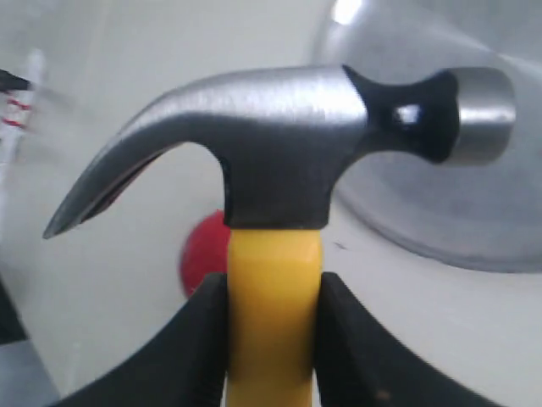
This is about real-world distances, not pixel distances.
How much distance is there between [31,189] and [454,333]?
38.57 inches

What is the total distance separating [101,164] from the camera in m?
0.098

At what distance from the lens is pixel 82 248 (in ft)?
2.209

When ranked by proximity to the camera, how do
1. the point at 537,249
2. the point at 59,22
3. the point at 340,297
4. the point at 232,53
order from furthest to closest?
1. the point at 59,22
2. the point at 232,53
3. the point at 537,249
4. the point at 340,297

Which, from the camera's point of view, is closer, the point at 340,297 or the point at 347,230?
the point at 340,297

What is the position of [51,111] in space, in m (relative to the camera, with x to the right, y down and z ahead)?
(-0.508, -0.178, 0.978)

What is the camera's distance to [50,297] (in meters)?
0.727

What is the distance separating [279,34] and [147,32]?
33.1 centimetres

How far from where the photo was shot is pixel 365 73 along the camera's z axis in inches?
12.87

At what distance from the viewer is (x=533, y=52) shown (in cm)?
24.1

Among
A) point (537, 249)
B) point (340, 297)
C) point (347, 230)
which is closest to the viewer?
point (340, 297)

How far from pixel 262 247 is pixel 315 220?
0.044 ft

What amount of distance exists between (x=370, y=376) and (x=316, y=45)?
0.343 meters

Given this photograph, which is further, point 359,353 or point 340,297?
point 340,297

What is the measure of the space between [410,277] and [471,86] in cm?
20.4

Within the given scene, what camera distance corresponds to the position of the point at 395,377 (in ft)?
0.227

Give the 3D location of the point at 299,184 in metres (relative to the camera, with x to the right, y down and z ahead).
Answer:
(0.006, -0.001, 0.092)

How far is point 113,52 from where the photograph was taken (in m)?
0.758

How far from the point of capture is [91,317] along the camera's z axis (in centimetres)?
59.4

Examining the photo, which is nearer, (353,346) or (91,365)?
(353,346)

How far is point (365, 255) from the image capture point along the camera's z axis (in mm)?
296

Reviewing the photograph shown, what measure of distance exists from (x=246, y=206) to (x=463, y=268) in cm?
19.4

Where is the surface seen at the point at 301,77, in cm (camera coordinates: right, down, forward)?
(0.7, -2.3, 8.9)
